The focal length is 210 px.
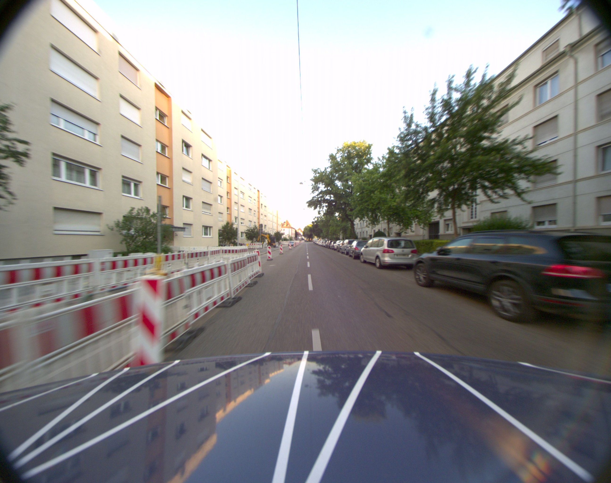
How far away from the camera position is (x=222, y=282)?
5365mm

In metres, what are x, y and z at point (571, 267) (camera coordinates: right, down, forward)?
(4.07, 0.36, 3.30)

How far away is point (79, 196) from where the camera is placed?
39.6ft

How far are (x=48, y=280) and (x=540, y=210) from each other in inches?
1009

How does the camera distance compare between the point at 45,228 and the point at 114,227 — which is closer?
the point at 45,228

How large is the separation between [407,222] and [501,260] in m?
19.0

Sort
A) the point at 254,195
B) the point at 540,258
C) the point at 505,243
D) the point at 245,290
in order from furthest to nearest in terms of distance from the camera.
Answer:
1. the point at 254,195
2. the point at 245,290
3. the point at 505,243
4. the point at 540,258

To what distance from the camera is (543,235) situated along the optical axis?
50.8 ft

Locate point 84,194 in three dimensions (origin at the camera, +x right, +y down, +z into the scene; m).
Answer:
(-12.78, -2.82, 12.36)

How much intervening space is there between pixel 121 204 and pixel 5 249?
20.2 ft

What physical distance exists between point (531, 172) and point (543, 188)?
6.35 metres

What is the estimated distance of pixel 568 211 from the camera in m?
14.0

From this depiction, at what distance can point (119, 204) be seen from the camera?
14506mm

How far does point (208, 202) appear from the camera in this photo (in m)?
25.9

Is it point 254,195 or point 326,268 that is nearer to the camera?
point 326,268

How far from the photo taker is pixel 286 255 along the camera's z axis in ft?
82.9

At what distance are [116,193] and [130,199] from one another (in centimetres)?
112

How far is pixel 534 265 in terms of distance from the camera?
369 centimetres

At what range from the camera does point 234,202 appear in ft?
132

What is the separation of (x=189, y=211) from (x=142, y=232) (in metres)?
9.31

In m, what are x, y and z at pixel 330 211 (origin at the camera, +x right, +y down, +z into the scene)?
(4.47, -6.05, 39.93)

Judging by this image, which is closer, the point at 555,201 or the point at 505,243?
the point at 505,243

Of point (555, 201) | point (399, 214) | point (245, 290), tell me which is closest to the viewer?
point (245, 290)
